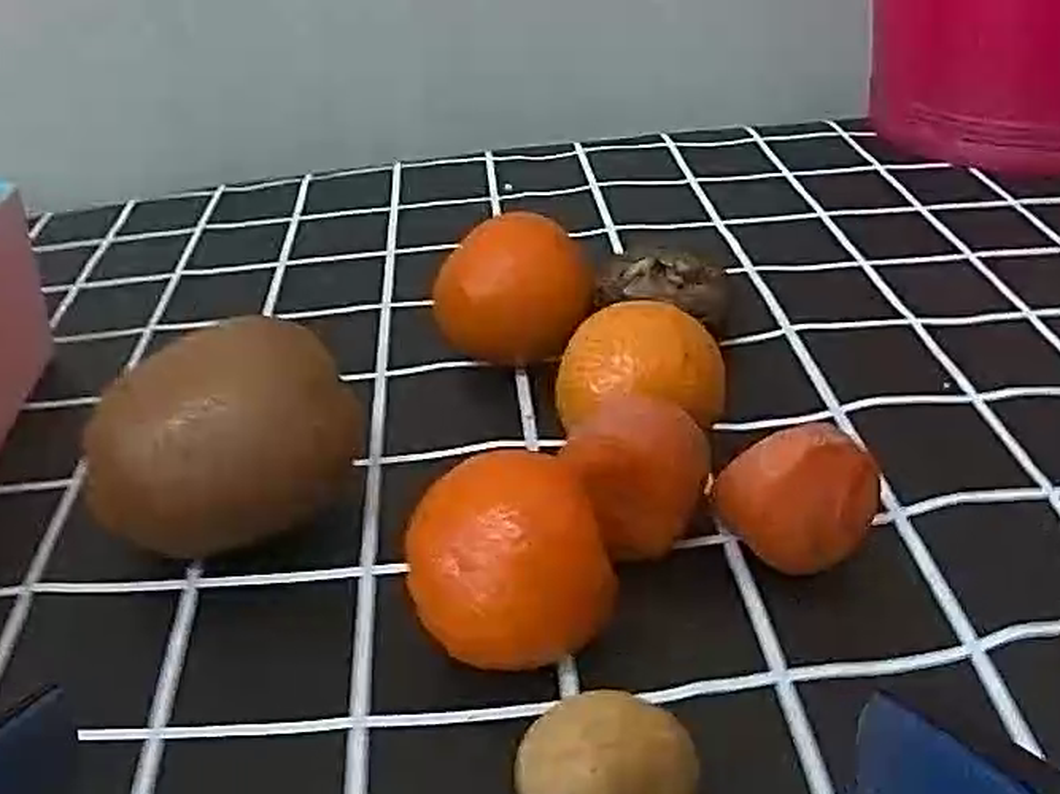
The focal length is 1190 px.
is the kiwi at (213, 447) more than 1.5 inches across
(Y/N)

Y

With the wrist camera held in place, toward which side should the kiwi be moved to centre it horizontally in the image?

right

